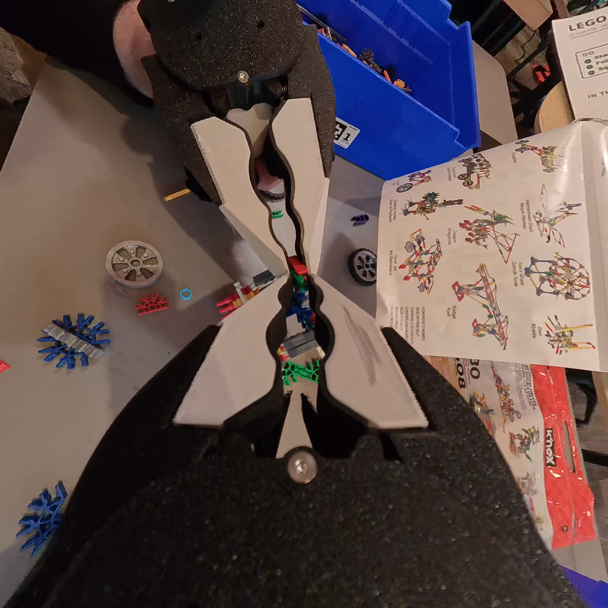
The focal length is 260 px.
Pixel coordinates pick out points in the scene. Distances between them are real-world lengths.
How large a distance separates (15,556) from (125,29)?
334mm

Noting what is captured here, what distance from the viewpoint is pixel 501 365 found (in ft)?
1.23

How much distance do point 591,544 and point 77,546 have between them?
2.160ft

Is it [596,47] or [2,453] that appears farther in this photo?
[596,47]

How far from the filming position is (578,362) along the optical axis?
0.16m

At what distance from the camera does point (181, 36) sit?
119 mm

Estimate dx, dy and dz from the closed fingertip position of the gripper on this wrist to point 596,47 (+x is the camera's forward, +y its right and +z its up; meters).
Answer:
(0.071, 0.256, 0.210)

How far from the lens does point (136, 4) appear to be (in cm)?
16.4

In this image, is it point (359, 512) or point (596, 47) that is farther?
point (596, 47)

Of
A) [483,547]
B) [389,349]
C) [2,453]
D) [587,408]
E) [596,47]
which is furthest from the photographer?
[587,408]

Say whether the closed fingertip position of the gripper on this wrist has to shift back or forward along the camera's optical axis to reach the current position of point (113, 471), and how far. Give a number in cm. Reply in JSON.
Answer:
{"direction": "back", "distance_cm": 9.8}

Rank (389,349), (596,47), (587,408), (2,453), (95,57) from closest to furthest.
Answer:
(389,349) → (2,453) → (95,57) → (596,47) → (587,408)

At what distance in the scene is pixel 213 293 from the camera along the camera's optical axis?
0.23 meters

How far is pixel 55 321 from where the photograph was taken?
0.577ft

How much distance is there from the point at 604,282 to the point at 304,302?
20.2 centimetres

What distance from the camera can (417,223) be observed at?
20.7cm

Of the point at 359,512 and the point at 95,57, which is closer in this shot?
the point at 359,512

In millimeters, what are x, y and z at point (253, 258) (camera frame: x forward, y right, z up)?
(253, -50, 45)

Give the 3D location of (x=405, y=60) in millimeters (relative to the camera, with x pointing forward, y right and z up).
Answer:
(378, 151, 361)

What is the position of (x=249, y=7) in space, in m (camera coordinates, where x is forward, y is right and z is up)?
(0.122, -0.026, 0.142)

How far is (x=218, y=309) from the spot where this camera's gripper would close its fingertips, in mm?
100

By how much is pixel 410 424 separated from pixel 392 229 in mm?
180

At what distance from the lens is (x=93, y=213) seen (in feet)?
0.67

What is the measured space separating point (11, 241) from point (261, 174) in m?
0.18

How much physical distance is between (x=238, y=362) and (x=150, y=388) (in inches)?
0.97

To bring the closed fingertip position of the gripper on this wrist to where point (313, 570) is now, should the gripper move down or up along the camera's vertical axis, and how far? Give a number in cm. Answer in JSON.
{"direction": "down", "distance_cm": 5.6}

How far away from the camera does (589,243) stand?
0.578 ft
